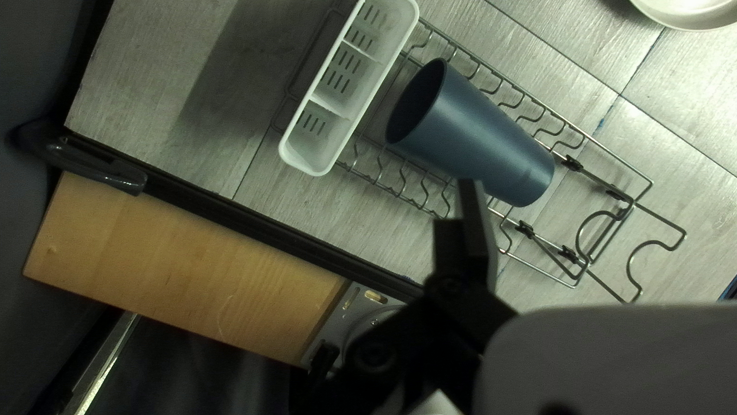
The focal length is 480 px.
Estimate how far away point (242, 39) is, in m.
0.430
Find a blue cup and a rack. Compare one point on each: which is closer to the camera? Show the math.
Blue cup: pixel (451, 129), depth ≈ 39.2 cm
Rack: pixel (421, 186), depth ≈ 51.1 cm
Comparison: 39.2 < 51.1
Answer: blue cup
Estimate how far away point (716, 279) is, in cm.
63.5
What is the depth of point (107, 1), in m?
0.401
